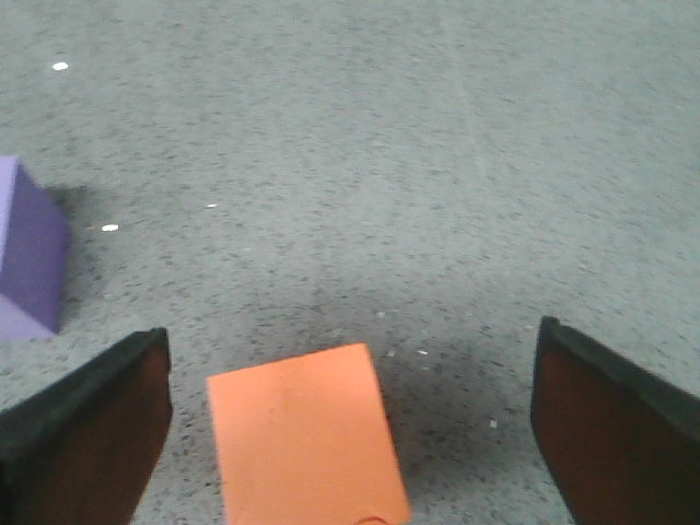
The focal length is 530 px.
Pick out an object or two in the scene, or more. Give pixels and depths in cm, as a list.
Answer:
- orange foam cube [304, 435]: 18.5 cm
- purple foam cube [28, 264]: 22.4 cm

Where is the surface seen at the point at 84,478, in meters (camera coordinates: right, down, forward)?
(-0.037, 0.033, 0.075)

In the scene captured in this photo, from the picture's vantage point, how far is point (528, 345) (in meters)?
0.272

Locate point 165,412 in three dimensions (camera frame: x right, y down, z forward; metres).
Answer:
(-0.035, 0.033, 0.102)

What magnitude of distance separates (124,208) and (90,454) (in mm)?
225

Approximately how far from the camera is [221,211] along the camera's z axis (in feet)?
0.941

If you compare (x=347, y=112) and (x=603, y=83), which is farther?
(x=603, y=83)

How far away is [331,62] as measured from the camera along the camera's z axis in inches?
13.50

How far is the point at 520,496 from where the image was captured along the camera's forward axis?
0.240 meters

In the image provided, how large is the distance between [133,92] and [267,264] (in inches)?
5.31

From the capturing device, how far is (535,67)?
361 millimetres

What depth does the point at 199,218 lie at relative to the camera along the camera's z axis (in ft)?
0.931

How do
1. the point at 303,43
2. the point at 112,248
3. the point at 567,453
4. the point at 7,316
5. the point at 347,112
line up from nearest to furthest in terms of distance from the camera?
the point at 567,453 < the point at 7,316 < the point at 112,248 < the point at 347,112 < the point at 303,43

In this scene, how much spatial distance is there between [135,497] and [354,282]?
192mm

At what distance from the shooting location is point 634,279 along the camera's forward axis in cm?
29.6

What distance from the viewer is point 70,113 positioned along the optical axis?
30.4 centimetres

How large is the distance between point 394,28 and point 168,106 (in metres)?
0.157
